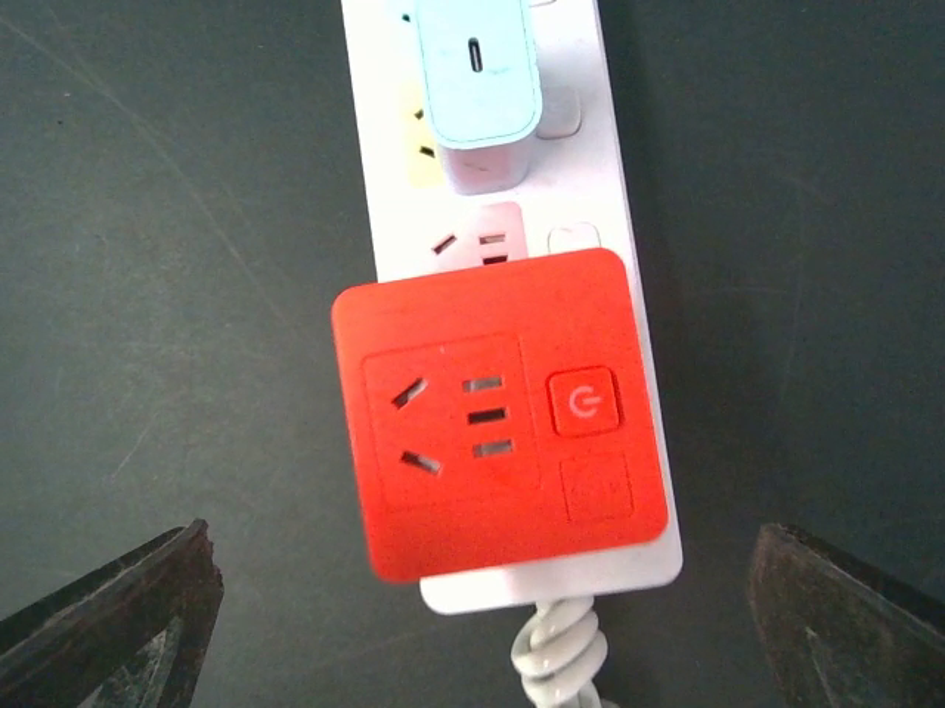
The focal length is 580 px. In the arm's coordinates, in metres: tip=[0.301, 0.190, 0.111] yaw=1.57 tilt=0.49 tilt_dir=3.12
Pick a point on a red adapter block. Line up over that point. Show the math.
Red adapter block: pixel (496, 401)
Spot straight below the gripper: (481, 534)
Offset right in the picture ≈ 0.003 m
Offset up in the picture ≈ 0.025 m
Picture right, in the arm's axes = (cos(yaw), sin(yaw)) = (cos(1.57), sin(1.57)) = (0.001, 1.000)
Picture up, in the arm's axes = (-sin(yaw), cos(yaw)) = (-1.000, 0.001)
Move = offset right · picture right + offset up · picture up = 0.003 · (0.001, 1.000) + 0.025 · (-1.000, 0.001) = (-0.025, 0.003) m
Goal = tip + move = (0.301, 0.190) + (-0.025, 0.003) = (0.276, 0.193) m
Length of the move = √((-0.025)² + 0.003²) = 0.025 m
Lined up already (within 0.02 m)? 0.025 ≥ 0.02, so no
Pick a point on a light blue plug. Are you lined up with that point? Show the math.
Light blue plug: pixel (477, 43)
Spot straight below the gripper: (481, 534)
Offset right in the picture ≈ 0.000 m
Offset up in the picture ≈ 0.105 m
Picture right, in the arm's axes = (cos(yaw), sin(yaw)) = (cos(1.57), sin(1.57)) = (0.001, 1.000)
Picture up, in the arm's axes = (-sin(yaw), cos(yaw)) = (-1.000, 0.001)
Move = offset right · picture right + offset up · picture up = 0.000 · (0.001, 1.000) + 0.105 · (-1.000, 0.001) = (-0.105, 0.000) m
Goal = tip + move = (0.301, 0.190) + (-0.105, 0.000) = (0.196, 0.190) m
Length of the move = √((-0.105)² + 0.000²) = 0.105 m
Lined up (within 0.02 m)? 0.105 ≥ 0.02, so no
